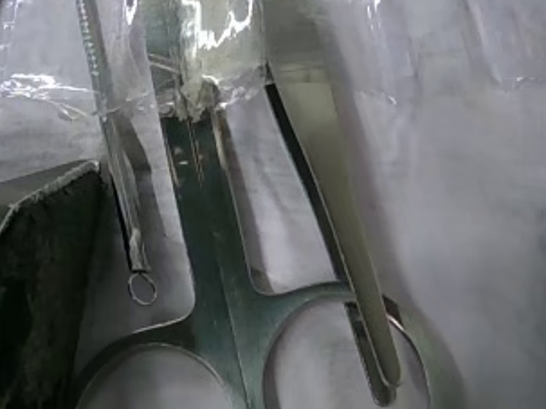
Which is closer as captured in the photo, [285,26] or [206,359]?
[206,359]

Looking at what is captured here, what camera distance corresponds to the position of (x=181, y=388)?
8.8 cm

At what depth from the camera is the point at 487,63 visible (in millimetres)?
109

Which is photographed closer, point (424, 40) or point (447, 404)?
point (447, 404)

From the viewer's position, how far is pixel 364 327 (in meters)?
0.092

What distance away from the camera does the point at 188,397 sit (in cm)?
8.8

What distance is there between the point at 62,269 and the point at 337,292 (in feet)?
0.114

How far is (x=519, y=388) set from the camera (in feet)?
0.288

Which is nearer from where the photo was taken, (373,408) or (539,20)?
(373,408)

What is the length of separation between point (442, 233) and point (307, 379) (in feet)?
0.088

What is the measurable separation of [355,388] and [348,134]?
1.41 inches

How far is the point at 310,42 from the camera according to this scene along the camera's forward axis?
0.359ft

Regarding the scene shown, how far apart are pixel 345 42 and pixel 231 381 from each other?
0.178ft

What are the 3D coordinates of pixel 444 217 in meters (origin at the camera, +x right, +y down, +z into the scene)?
(0.024, 0.002, 0.098)

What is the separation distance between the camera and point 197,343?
9.0 cm

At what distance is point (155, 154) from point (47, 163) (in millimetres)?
16

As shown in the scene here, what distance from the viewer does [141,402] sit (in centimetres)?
8.8

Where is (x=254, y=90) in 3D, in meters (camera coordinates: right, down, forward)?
(-0.003, -0.017, 0.106)

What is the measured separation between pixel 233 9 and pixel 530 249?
5.8 cm

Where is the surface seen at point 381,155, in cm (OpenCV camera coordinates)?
(1.6, -0.7, 10.2)

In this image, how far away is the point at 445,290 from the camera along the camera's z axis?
0.093 meters
